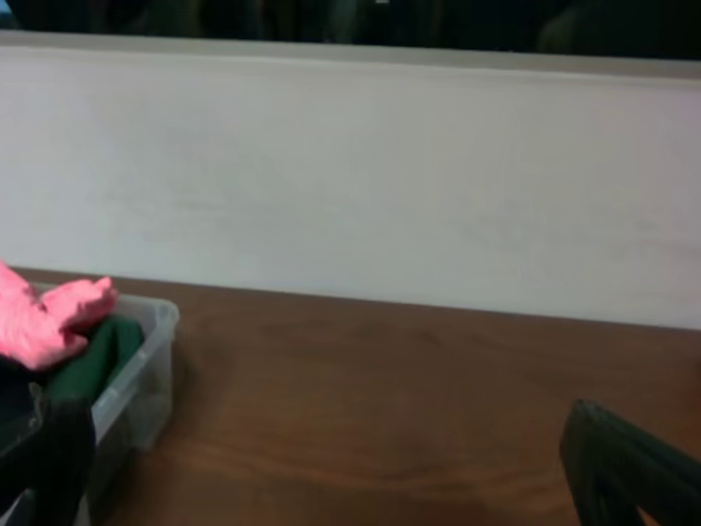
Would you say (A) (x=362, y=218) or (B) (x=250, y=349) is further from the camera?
(A) (x=362, y=218)

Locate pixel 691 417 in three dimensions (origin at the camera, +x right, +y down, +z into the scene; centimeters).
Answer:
(41.7, 18.9, 59.8)

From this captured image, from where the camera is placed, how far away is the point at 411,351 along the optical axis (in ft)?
2.22

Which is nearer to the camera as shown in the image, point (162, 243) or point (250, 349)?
point (250, 349)

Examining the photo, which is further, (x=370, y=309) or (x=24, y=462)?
(x=370, y=309)

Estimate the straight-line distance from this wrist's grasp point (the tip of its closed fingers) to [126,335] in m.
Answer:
0.43

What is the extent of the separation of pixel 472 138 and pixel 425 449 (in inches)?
16.25

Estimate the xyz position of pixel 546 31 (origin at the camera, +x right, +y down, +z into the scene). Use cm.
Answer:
(28.9, -34.2, 70.8)

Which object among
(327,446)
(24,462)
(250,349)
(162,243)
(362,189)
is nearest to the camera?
(24,462)

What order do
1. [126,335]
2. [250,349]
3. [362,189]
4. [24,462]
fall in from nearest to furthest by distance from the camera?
[24,462] < [126,335] < [250,349] < [362,189]

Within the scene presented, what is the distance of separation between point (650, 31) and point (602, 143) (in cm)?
20.0

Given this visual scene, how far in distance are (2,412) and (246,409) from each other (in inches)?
10.01

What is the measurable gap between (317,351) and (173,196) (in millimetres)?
334

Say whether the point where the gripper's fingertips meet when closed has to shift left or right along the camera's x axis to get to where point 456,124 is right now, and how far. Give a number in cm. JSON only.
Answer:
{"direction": "right", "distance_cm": 15.0}

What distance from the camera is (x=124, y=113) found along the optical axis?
67.7cm

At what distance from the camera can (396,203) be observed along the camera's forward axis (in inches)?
28.20

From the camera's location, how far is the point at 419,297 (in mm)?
786

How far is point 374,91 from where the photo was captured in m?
0.65

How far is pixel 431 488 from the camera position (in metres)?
0.49

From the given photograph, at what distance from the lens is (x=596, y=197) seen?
693mm

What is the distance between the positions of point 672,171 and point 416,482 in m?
0.54

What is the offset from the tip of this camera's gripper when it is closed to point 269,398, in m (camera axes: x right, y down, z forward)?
(-0.096, 0.132, 0.486)

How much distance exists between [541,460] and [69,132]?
30.58 inches

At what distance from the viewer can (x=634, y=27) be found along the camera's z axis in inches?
27.51

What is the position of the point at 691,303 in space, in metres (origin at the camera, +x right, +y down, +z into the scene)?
(0.529, 0.062, 0.758)

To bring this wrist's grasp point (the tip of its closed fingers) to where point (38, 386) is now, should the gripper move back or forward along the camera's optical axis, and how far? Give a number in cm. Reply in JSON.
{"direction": "forward", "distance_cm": 32.0}

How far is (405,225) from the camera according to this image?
2.400ft
